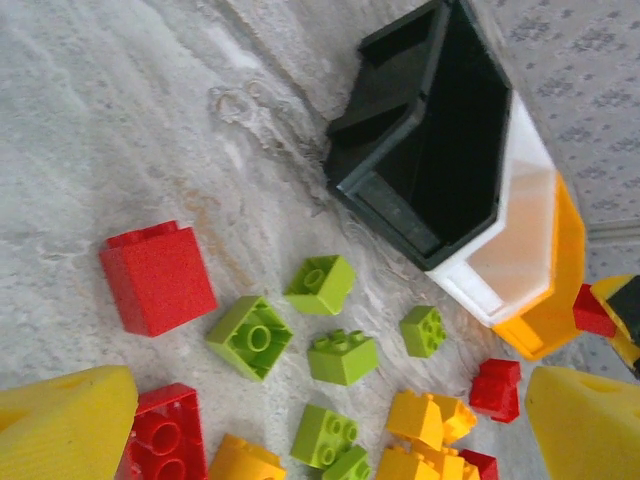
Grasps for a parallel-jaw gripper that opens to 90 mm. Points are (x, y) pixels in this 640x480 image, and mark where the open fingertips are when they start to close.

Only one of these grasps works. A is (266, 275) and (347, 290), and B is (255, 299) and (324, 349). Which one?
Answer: A

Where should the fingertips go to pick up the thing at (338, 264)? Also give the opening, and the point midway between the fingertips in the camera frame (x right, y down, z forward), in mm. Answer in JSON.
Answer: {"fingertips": [[270, 270], [335, 320]], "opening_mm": 63, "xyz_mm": [-12, 35, 245]}

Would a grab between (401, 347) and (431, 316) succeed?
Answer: Yes

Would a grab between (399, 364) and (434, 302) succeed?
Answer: No

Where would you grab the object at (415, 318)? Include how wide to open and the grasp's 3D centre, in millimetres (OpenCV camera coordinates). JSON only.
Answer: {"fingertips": [[399, 306], [423, 367]], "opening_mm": 61, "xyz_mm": [72, 81, 325]}

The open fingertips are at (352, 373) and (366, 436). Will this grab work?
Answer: No

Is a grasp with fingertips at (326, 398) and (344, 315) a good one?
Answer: Yes

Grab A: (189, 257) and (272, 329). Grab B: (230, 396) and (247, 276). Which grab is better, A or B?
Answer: B

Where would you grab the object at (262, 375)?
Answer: [[220, 259], [261, 407]]

